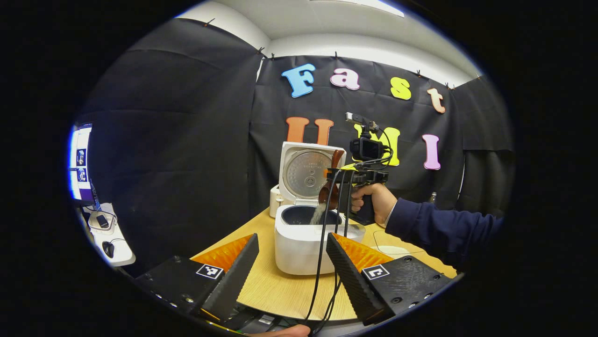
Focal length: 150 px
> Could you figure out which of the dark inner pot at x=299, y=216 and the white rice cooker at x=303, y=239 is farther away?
dark inner pot
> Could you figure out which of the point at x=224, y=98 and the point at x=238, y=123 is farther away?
point at x=238, y=123
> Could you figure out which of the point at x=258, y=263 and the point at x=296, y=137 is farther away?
point at x=296, y=137
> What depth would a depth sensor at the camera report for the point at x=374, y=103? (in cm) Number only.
85.9
